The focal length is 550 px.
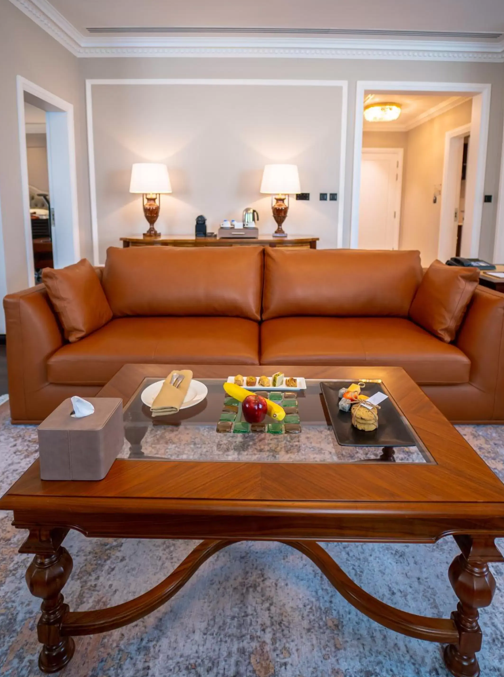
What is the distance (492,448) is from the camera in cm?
241

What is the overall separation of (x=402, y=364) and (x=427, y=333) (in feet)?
1.18

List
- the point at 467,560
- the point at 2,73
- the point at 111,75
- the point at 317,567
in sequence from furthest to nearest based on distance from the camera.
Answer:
the point at 111,75, the point at 2,73, the point at 317,567, the point at 467,560

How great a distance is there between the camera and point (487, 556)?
1188mm

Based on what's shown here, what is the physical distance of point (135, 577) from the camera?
158 centimetres

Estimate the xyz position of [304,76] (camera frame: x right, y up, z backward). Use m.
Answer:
(0.54, 2.66, -5.56)

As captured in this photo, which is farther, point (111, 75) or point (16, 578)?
point (111, 75)

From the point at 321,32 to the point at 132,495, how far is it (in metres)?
5.25

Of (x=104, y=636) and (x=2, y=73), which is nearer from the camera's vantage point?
(x=104, y=636)

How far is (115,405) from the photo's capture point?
133 centimetres

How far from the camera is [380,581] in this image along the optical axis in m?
1.57

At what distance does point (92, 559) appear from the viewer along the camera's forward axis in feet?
5.47

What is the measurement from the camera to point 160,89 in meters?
5.57

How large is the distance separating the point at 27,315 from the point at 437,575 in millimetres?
1984

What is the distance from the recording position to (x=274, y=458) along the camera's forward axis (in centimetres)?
140

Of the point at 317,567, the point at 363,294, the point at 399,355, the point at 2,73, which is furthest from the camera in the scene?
the point at 2,73

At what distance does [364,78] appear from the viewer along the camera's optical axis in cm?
558

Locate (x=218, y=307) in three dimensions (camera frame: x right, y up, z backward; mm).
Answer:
(-190, 178, -3115)

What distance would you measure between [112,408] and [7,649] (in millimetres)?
633

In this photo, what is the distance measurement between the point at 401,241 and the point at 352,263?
6.75 m

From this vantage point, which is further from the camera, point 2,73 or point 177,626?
point 2,73

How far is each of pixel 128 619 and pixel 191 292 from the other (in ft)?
6.65

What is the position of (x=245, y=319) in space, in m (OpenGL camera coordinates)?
(-0.04, 0.11, -3.13)
